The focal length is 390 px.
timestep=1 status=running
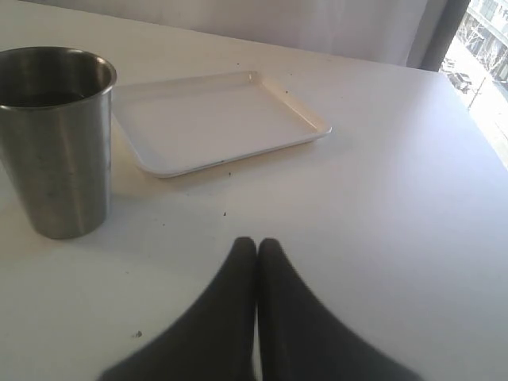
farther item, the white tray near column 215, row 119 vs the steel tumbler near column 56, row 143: The white tray.
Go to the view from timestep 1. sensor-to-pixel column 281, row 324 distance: 7.3 cm.
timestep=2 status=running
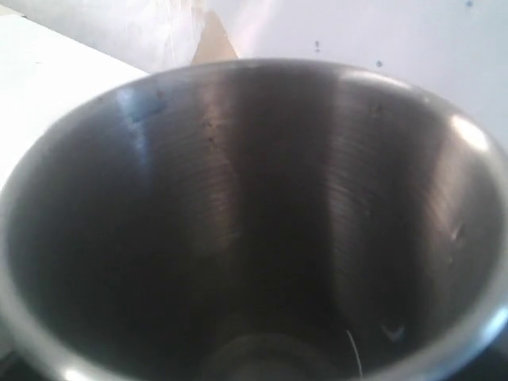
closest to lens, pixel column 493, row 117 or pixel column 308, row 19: Pixel column 493, row 117.
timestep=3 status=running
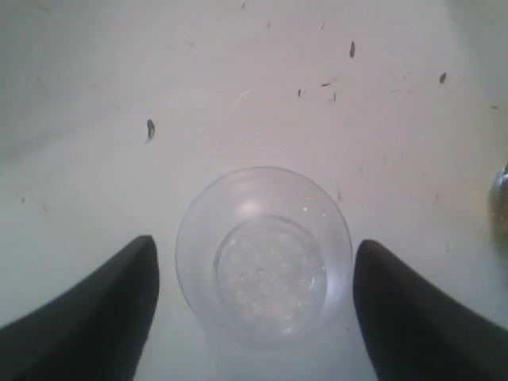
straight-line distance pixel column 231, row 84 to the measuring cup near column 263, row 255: 9.3 cm.
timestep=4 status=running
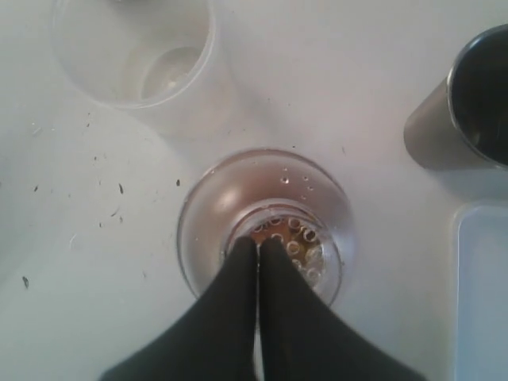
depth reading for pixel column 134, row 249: 35.0 cm.
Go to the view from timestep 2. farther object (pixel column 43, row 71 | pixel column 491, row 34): Pixel column 43, row 71.
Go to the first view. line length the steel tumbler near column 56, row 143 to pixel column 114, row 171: 13.7 cm.
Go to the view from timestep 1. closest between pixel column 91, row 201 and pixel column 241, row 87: Pixel column 91, row 201.
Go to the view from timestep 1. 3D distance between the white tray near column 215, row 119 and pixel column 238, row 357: 42.8 cm.
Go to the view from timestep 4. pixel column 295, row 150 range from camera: 34.9 cm.
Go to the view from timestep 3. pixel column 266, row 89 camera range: 21.3 cm.
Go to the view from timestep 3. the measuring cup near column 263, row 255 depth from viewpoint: 20.7 cm.
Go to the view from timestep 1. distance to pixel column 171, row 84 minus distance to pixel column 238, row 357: 45.4 cm.
